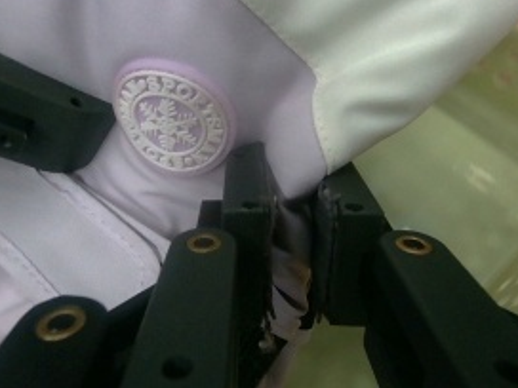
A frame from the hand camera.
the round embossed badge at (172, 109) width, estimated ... 2.6 centimeters
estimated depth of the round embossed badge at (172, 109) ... 8.2 centimeters
